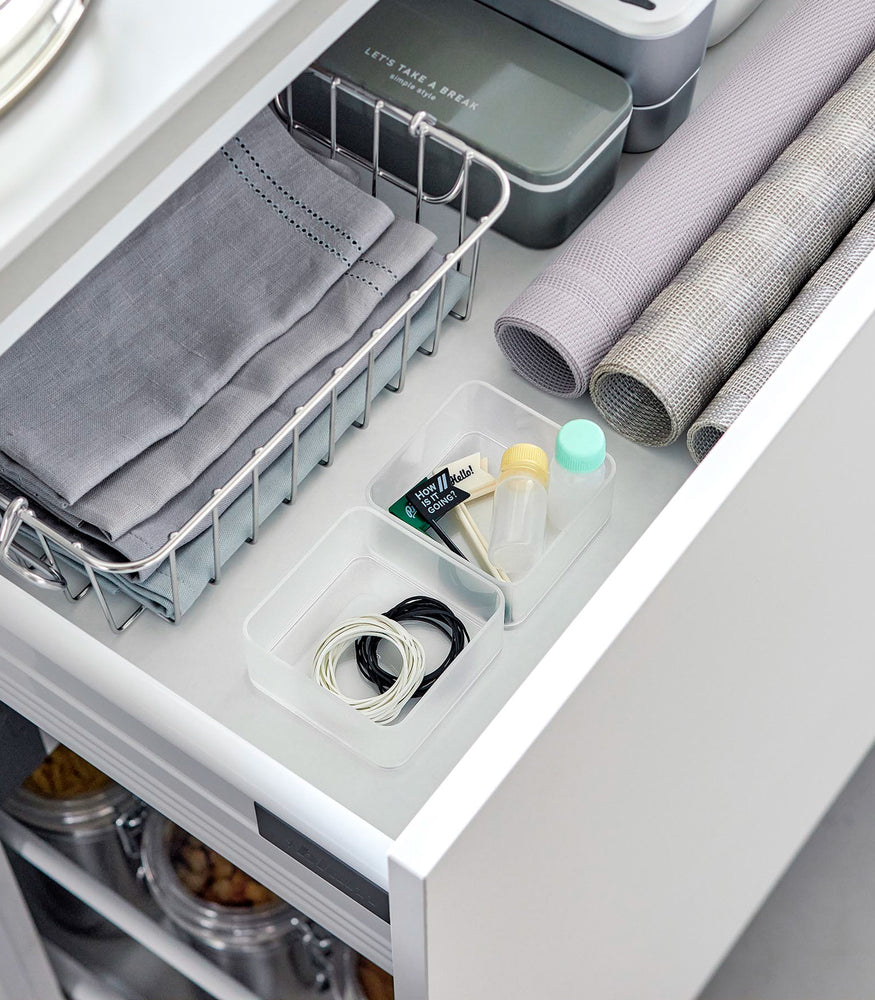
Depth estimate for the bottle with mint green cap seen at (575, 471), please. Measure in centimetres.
approximately 85.7 cm

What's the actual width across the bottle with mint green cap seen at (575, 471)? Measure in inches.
approximately 0.9 in

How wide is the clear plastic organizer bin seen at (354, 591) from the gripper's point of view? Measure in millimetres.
approximately 99 mm

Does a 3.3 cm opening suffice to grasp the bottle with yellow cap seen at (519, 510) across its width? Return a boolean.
true

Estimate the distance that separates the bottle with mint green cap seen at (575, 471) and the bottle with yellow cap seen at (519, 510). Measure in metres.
approximately 0.033 m

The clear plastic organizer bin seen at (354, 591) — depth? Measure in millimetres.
approximately 877 mm

